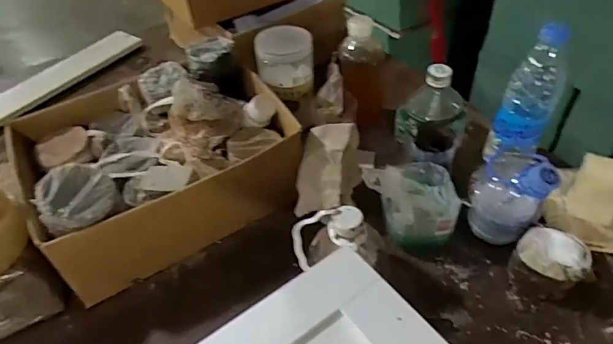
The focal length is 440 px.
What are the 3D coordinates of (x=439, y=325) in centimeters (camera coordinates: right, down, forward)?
(14.5, 16.7, 48.4)

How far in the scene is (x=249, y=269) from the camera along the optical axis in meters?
0.519

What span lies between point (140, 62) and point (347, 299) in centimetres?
69.5

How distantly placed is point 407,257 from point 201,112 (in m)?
0.312

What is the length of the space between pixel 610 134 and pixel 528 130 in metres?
0.633

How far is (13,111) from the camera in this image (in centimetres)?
75.4

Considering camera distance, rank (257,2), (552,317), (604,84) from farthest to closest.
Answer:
(604,84) → (257,2) → (552,317)

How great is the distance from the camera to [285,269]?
501 millimetres

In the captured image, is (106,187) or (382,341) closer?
(382,341)

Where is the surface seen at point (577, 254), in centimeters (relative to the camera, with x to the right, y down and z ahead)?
(28.8, 8.8, 47.3)

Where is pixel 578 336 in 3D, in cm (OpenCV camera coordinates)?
(28.4, 17.1, 46.3)

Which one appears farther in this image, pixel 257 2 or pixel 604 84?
pixel 604 84

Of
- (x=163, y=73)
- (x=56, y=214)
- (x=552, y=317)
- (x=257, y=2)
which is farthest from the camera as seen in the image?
(x=257, y=2)

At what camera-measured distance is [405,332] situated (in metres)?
0.339

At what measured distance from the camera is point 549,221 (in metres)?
0.560

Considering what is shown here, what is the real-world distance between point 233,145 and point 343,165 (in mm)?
140

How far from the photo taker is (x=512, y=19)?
1.085 m

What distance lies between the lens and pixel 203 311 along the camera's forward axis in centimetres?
50.5

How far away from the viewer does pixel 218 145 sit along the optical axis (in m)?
0.560

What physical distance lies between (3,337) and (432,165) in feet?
1.739

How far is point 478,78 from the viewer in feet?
4.028

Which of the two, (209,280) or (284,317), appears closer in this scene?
(284,317)

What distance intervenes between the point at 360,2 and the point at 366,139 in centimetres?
72.0
